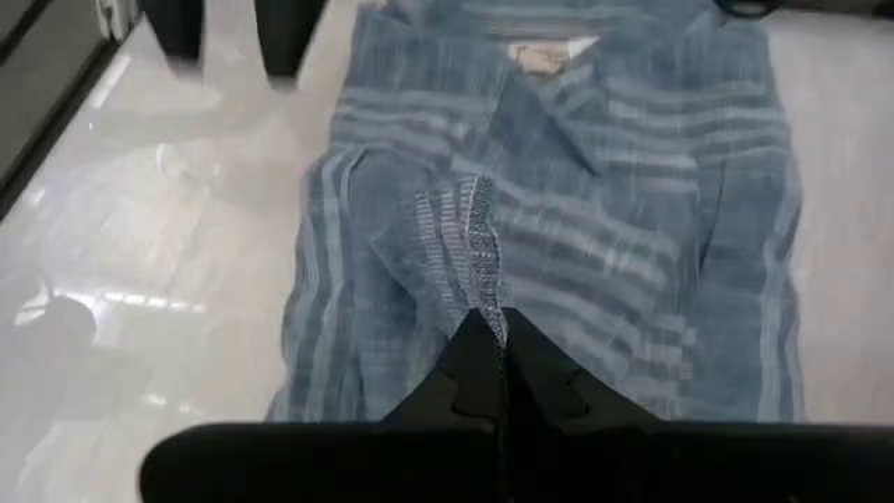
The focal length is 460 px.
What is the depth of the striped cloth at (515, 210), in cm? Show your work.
True span ≈ 24.9 cm
Edge pixels: (304, 211), (797, 209)
Apparent span = √((797 - 304)² + (211 - 209)²) = 493 px
Depth = focal length × true span / apparent span = 460 × 24.9 / 493 = 23.2 cm
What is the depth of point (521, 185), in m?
0.24
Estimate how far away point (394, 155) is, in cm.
24.8
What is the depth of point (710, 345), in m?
0.21
